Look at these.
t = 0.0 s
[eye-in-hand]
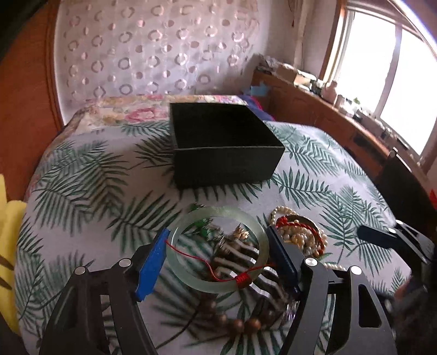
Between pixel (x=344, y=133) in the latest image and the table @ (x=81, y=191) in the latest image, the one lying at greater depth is pixel (x=344, y=133) in the latest image.
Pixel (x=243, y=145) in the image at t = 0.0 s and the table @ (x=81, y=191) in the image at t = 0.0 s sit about twenty-five centimetres from each other.
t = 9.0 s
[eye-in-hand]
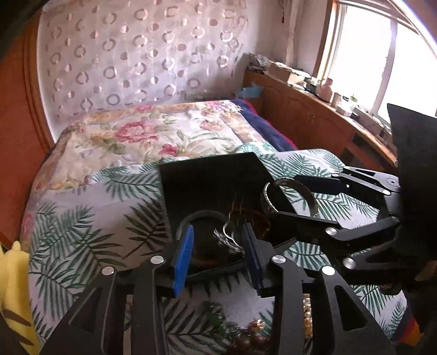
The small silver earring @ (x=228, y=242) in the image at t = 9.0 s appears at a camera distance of seventeen centimetres.
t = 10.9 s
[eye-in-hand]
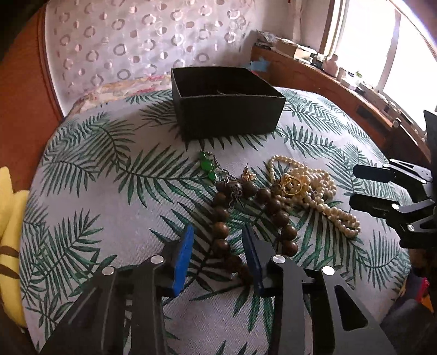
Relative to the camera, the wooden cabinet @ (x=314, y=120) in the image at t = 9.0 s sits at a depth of one hundred eighteen centimetres.
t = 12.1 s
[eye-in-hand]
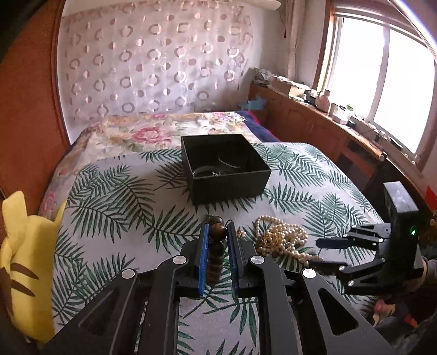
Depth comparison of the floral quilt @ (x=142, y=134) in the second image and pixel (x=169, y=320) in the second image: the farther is the floral quilt @ (x=142, y=134) in the second image.
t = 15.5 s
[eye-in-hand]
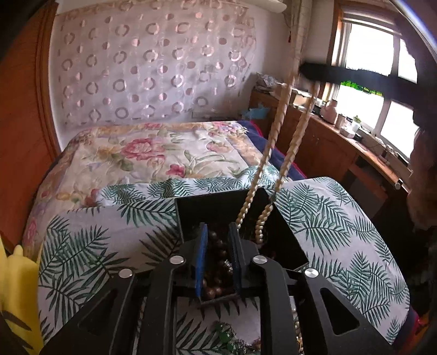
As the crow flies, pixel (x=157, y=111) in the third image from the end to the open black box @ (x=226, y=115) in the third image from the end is twelve centimetres.
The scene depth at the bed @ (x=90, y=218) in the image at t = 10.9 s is twelve centimetres.
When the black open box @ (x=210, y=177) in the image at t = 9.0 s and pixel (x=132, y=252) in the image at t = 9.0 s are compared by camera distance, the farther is the black open box @ (x=210, y=177) in the image at t = 9.0 s.
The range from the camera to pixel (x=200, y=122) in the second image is ninety-nine centimetres.
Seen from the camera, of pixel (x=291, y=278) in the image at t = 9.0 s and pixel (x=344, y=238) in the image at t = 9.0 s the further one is pixel (x=344, y=238) in the image at t = 9.0 s.
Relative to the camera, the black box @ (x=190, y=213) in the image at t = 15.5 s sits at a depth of twenty-one centimetres.
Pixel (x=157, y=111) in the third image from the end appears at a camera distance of twenty-three centimetres.
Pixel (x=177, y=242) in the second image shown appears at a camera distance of nine centimetres.
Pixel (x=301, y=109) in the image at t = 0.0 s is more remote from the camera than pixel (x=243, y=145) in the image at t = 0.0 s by one hundred eight centimetres.
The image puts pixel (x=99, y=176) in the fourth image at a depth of twenty-eight centimetres.
